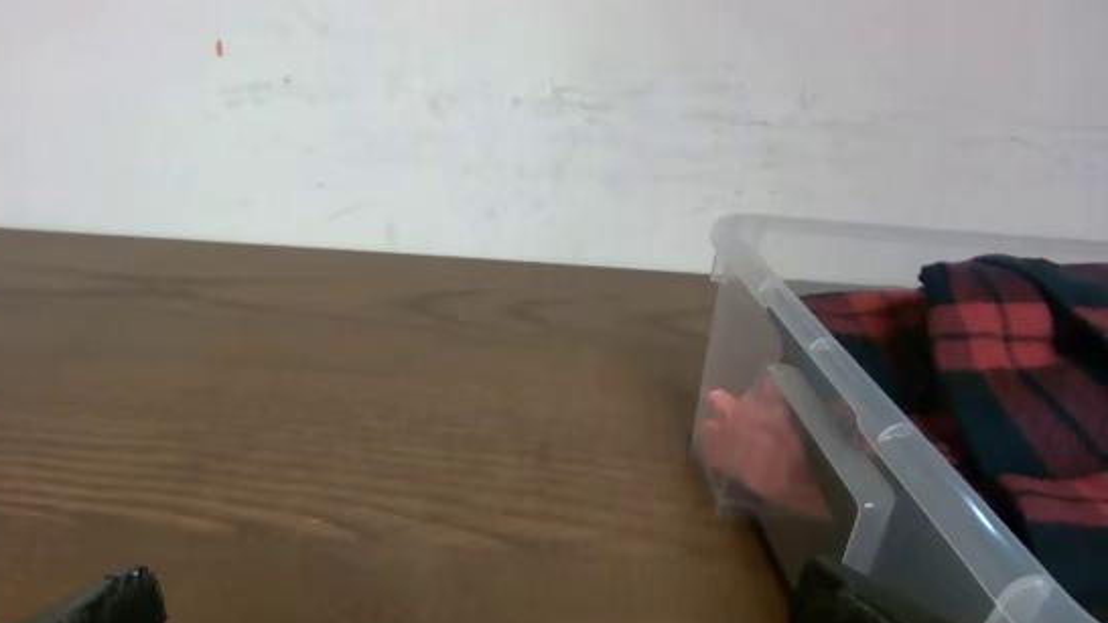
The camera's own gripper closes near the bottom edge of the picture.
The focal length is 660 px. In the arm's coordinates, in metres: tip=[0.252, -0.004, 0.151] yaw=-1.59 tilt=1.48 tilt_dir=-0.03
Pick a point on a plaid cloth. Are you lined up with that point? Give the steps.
Plaid cloth: at (979, 348)
Where the gripper would land, going straight down: below the picture
Gap right in the picture ≈ 0.199 m
Gap up in the picture ≈ 0.151 m
Picture right, in the arm's axes = (cos(yaw), sin(yaw)) = (cos(-1.59), sin(-1.59)) = (-0.019, -1.000)
Picture up, in the arm's axes = (-sin(yaw), cos(yaw)) = (1.000, -0.019)
Move = gap right * picture right + gap up * picture up = 0.199 * (-0.019, -1.000) + 0.151 * (1.000, -0.019) = (0.147, -0.202) m
Target = tip + move = (0.252, -0.004) + (0.147, -0.202) = (0.399, -0.206) m
Length of the move = sqrt(0.147^2 + (-0.202)^2) = 0.250 m
Lined up (within 0.02 m)? 0.250 >= 0.02, so no
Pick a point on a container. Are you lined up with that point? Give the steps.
Container: at (875, 506)
Where the gripper would land, going straight down: below the picture
Gap right in the picture ≈ 0.143 m
Gap up in the picture ≈ 0.097 m
Picture right, in the arm's axes = (cos(yaw), sin(yaw)) = (cos(-1.59), sin(-1.59)) = (-0.019, -1.000)
Picture up, in the arm's axes = (-sin(yaw), cos(yaw)) = (1.000, -0.019)
Move = gap right * picture right + gap up * picture up = 0.143 * (-0.019, -1.000) + 0.097 * (1.000, -0.019) = (0.094, -0.145) m
Target = tip + move = (0.252, -0.004) + (0.094, -0.145) = (0.346, -0.149) m
Length of the move = sqrt(0.094^2 + (-0.145)^2) = 0.173 m
Lined up (within 0.02 m)? 0.173 >= 0.02, so no
